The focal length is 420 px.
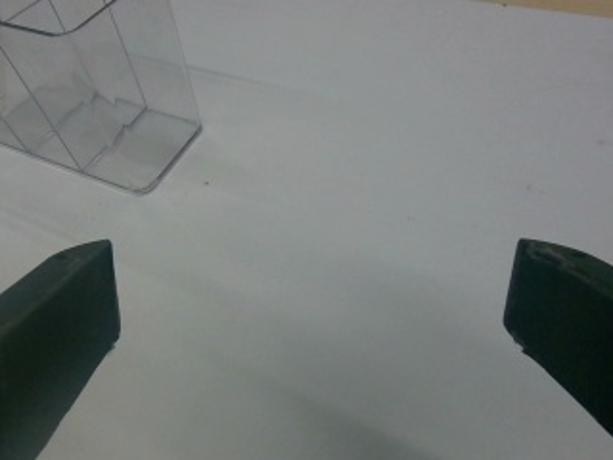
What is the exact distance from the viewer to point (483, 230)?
189 mm

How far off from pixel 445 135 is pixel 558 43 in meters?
0.114

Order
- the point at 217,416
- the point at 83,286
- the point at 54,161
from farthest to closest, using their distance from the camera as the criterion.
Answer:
the point at 54,161 → the point at 217,416 → the point at 83,286

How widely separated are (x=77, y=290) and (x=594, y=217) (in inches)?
8.15

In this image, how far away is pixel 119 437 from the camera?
14.1cm

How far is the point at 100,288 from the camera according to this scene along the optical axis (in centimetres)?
7.9

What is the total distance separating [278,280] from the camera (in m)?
0.176

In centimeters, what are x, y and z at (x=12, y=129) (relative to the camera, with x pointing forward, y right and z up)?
(20.8, -15.6, 5.4)

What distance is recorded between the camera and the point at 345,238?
0.188m

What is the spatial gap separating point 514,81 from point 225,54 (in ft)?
0.589

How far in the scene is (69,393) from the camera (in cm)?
7.0

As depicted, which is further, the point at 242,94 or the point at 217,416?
the point at 242,94

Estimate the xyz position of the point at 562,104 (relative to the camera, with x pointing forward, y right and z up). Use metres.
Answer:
(0.236, 0.138, 0.068)

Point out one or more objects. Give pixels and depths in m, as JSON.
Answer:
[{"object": "holder", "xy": [62, 87], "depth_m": 0.157}]

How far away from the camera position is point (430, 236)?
7.40 inches

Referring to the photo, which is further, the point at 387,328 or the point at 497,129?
the point at 497,129

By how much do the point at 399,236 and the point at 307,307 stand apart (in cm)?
5.3

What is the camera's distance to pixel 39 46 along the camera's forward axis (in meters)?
0.143
